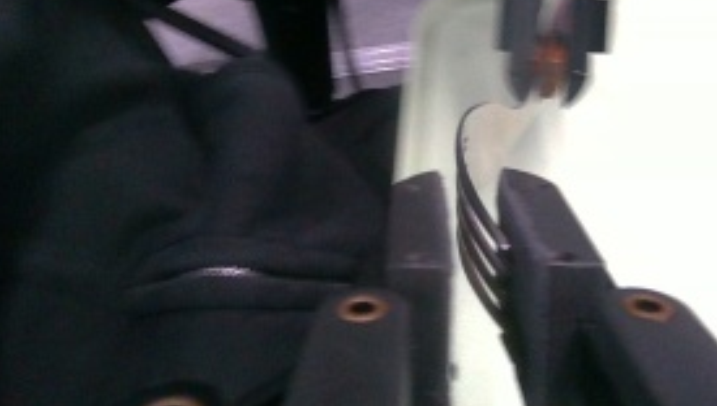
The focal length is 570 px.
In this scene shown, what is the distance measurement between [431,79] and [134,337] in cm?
18.0

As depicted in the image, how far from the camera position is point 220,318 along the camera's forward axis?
0.212 m

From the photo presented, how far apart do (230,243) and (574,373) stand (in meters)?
0.166

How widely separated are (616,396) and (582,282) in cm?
1.6

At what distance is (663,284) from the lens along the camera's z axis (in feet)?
0.632

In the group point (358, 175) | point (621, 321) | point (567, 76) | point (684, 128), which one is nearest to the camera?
point (621, 321)

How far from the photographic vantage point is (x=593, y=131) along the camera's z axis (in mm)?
244

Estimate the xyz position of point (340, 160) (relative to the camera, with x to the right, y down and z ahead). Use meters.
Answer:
(-0.008, -0.022, 0.288)

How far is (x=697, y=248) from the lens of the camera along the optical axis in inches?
7.74

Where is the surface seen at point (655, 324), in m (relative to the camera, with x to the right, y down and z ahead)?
(0.036, 0.015, 0.066)

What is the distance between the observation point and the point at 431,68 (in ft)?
0.969

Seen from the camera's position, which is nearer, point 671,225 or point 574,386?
point 574,386

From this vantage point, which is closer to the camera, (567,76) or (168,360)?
(567,76)

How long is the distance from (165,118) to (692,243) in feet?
0.740

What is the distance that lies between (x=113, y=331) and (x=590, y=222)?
0.611ft

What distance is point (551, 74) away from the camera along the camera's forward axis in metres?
0.177

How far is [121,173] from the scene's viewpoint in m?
0.240

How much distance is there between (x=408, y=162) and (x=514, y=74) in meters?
0.082

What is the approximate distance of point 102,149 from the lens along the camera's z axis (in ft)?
0.798

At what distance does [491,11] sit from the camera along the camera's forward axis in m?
0.318

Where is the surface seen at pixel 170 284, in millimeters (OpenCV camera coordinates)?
(-68, 30, 217)

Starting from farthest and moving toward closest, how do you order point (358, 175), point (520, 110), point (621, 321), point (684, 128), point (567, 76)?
point (358, 175) → point (520, 110) → point (684, 128) → point (567, 76) → point (621, 321)

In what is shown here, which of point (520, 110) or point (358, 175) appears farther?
point (358, 175)
